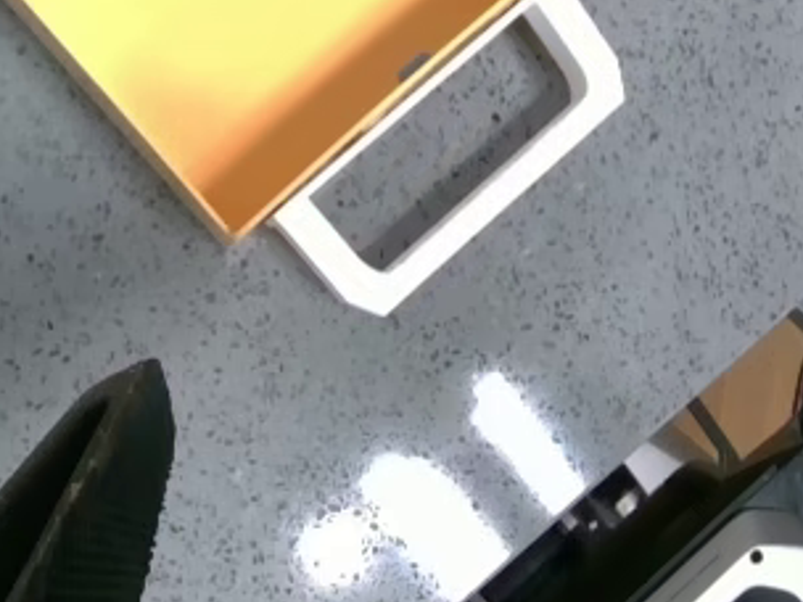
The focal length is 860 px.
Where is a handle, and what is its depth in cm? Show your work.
Location: (368, 289)
Endpoints: (320, 274), (595, 26)
Size in pixels = sqrt((595 - 320)^2 + (274 - 26)^2) = 370 px
Physical size ≈ 14.6 cm
Distance from the camera = focal length * physical size / size in pixels = 860 * 14.6 / 370 = 33.9 cm
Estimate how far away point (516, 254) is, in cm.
37.2
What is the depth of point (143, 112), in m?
0.32
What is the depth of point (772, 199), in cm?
40.0
